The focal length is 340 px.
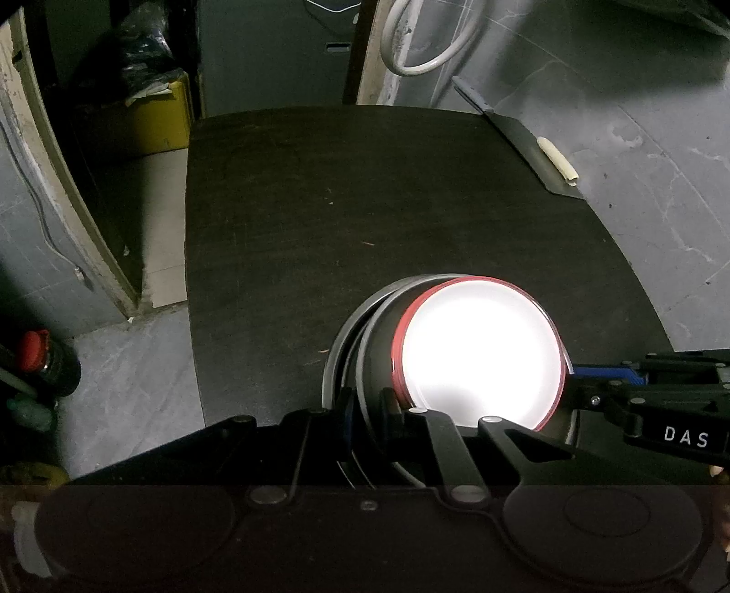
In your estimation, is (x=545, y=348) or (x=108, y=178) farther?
(x=108, y=178)

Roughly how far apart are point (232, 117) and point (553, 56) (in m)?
0.45

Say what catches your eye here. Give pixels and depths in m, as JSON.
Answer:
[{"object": "steel plates", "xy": [351, 329], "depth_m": 0.193}, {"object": "white bowl", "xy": [479, 351], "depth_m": 0.162}, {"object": "dark table", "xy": [346, 205], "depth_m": 0.278}]

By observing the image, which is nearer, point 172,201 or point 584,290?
point 584,290

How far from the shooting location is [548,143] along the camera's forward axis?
0.40 metres

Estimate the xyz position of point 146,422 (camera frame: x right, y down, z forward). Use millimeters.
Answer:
(-640, 303, 787)

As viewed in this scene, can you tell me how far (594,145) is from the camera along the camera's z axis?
0.34 metres

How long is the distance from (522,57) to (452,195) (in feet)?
1.11

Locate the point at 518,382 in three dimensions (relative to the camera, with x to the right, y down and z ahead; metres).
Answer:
(0.073, 0.033, 0.155)

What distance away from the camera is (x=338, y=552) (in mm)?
44

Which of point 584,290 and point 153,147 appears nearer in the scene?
point 584,290

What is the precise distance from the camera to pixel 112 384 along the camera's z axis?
80.4 cm

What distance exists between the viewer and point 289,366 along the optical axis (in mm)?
206

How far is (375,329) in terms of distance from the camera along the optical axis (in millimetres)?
168

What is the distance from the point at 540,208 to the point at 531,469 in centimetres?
35.7

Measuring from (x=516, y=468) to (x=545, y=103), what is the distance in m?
0.53

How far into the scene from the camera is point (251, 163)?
0.28 m

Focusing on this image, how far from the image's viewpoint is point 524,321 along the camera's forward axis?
0.17 m
